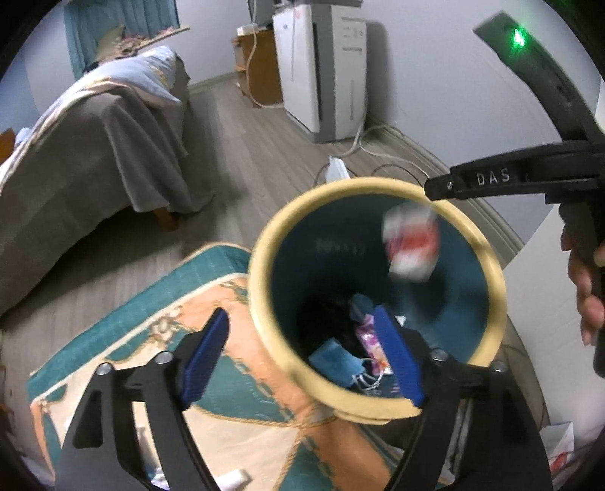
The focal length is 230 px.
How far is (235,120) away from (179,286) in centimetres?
121.3

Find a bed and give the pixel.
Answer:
[87,144]

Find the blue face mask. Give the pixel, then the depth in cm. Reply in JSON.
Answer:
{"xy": [333, 359], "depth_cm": 29.5}

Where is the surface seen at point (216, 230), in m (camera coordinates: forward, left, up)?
(0.618, 0.241, 0.054)

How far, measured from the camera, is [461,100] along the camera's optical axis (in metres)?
0.437

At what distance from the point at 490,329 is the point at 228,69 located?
3.232m

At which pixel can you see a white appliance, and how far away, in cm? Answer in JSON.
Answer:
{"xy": [325, 68], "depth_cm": 62.5}

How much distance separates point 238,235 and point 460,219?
0.514 metres

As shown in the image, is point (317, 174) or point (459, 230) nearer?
point (459, 230)

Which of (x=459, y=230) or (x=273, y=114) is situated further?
(x=273, y=114)

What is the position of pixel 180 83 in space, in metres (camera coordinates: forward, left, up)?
(1.047, 0.777, 1.059)

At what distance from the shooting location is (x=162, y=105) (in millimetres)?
438

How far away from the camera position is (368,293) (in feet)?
1.397

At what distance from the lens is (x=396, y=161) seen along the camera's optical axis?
2.499 feet

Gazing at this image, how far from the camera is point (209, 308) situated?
0.706 ft

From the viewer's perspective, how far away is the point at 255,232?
1.974 ft

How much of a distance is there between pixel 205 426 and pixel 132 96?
64.9 centimetres

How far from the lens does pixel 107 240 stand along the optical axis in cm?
63.6

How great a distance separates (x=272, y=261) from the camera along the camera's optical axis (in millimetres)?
223
